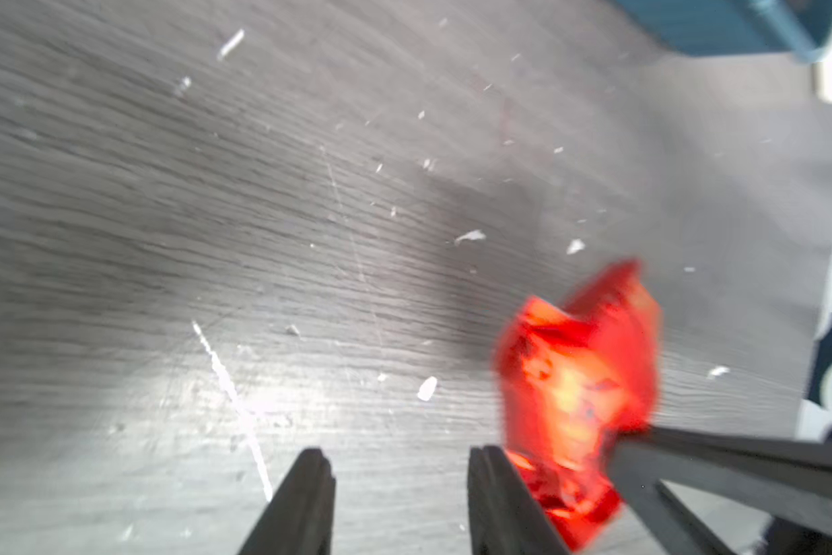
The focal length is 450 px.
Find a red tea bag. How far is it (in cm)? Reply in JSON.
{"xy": [576, 353], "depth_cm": 13.6}
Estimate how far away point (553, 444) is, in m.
0.140
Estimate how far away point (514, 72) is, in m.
0.194
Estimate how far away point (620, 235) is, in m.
0.257
